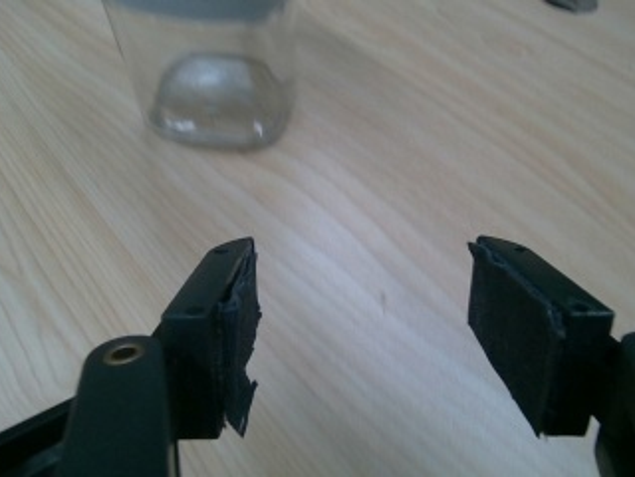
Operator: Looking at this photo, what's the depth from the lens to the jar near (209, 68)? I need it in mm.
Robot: 214 mm.
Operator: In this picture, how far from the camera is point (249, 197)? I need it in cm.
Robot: 20.2 cm.
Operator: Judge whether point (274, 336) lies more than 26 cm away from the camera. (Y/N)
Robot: N.
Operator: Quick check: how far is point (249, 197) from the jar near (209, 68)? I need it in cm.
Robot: 7.0 cm.
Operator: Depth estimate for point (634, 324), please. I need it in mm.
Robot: 181 mm.
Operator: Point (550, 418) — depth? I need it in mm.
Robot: 71 mm.
